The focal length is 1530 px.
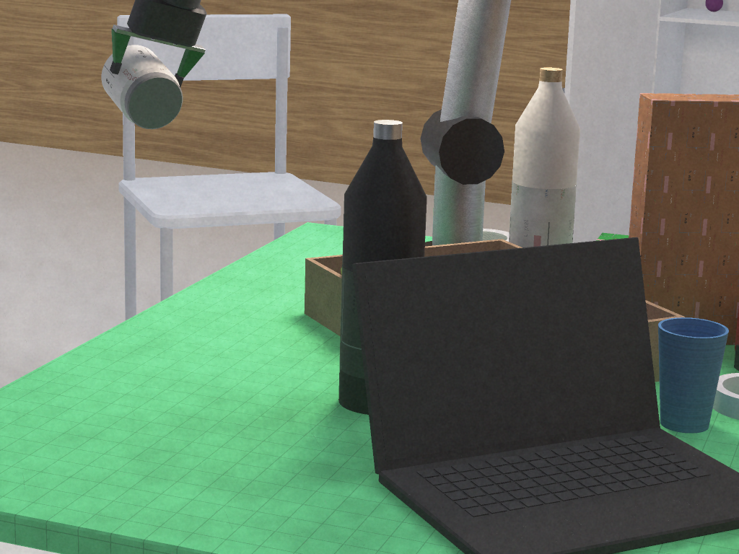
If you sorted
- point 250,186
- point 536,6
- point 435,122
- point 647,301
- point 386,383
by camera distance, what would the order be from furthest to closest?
point 536,6 → point 250,186 → point 435,122 → point 647,301 → point 386,383

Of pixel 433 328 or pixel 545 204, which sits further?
pixel 545 204

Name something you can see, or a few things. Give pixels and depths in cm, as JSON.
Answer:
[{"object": "laptop", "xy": [529, 402], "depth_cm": 154.0}, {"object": "bottle", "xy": [545, 167], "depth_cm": 205.6}]

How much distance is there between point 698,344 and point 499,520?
34.9cm

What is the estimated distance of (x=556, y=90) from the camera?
2.057 meters

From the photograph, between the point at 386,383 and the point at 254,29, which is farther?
the point at 254,29

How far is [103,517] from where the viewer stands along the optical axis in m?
1.373

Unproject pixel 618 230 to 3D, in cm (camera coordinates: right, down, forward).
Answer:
(56.9, -10.6, 350.2)

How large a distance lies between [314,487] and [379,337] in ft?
0.510

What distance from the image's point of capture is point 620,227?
350.7 cm

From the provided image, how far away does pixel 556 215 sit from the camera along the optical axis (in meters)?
2.075

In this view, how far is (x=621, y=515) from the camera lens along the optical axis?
138.3 centimetres

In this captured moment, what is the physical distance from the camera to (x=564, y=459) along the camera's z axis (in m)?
1.509

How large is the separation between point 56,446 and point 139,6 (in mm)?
691

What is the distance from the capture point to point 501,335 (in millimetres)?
1532

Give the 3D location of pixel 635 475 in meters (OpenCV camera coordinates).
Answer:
(0.256, 0.191, 1.474)

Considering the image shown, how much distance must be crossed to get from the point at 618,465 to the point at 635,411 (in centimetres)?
11.2

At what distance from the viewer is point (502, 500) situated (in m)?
1.405
